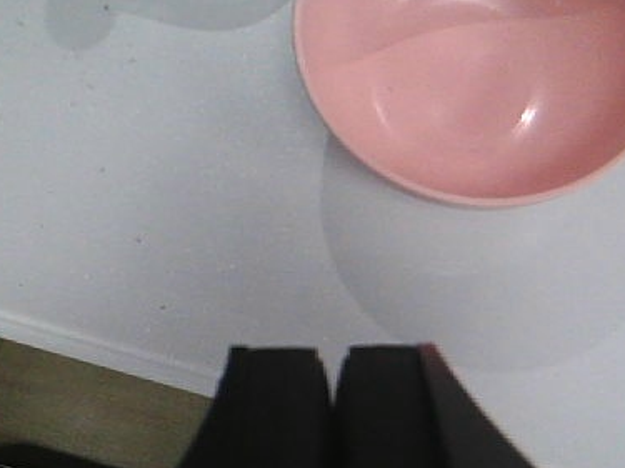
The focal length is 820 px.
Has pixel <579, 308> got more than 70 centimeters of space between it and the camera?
no
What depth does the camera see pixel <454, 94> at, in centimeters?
33.6 centimeters
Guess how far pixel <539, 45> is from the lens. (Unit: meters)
0.336 meters
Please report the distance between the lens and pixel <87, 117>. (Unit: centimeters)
34.5 centimeters
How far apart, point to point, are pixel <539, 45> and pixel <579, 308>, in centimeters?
10.8 centimeters
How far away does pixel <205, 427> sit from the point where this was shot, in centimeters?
9.2 centimeters
